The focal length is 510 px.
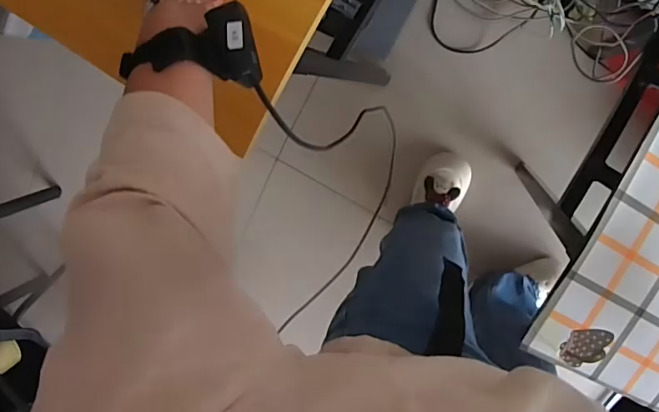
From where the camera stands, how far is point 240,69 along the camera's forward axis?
1.243 feet

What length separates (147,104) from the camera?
0.35m

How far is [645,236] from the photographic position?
0.46m

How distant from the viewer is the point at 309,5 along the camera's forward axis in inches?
19.13

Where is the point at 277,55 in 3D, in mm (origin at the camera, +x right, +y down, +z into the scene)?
(-55, -152, 504)

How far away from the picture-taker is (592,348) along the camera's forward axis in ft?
1.61

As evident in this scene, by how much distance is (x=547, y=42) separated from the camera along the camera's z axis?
3.351 ft

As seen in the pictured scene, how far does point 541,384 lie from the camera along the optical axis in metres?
0.28

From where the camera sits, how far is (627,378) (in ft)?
1.60

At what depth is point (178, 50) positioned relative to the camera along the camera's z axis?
1.185ft
